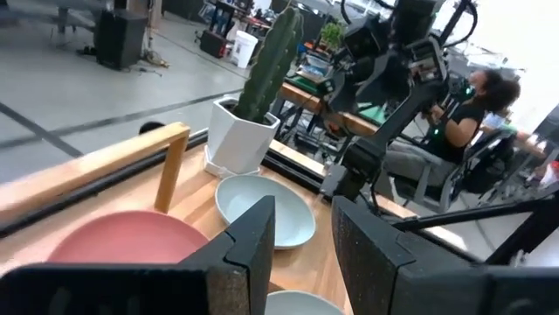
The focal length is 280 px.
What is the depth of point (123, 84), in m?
2.868
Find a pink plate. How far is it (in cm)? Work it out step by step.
Position in the image: (128, 236)
Edges: (66, 237), (204, 237)
Apparent size = 204 − 66 = 138 px
Actual size ≈ 15.6 cm
Depth = focal length × actual size / apparent size = 280 × 15.6 / 138 = 31.7 cm
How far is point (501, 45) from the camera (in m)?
3.927
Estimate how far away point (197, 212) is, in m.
0.488
